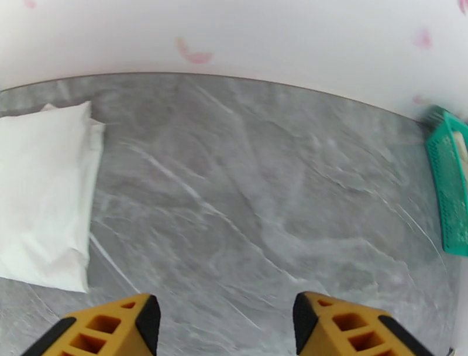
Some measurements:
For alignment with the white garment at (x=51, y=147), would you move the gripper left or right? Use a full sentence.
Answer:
Measured against the claw, the white garment at (x=51, y=147) lies left.
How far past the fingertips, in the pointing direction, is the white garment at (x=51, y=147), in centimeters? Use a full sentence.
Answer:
The forward distance from the fingertips along the gripper's axis to the white garment at (x=51, y=147) is 16.1 cm.
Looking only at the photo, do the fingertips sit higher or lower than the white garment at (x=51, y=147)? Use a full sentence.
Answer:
In the photo, the fingertips appear lower than the white garment at (x=51, y=147).
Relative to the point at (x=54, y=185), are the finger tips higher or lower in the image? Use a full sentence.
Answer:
The finger tips are lower in the image.
